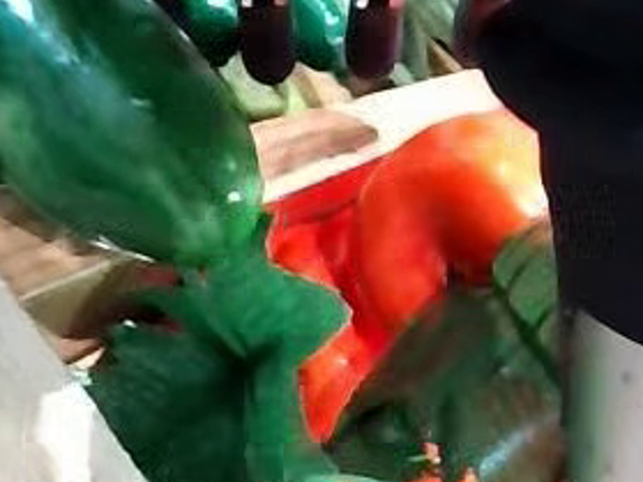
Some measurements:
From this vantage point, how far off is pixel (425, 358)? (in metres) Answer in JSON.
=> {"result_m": 0.139}
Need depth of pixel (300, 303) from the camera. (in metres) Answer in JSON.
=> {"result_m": 0.131}
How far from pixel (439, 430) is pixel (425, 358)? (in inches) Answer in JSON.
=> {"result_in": 0.6}
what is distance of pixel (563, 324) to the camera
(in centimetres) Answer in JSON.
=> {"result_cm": 8.5}
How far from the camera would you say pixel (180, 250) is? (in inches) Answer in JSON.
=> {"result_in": 4.6}
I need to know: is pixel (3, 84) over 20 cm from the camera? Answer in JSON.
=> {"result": false}
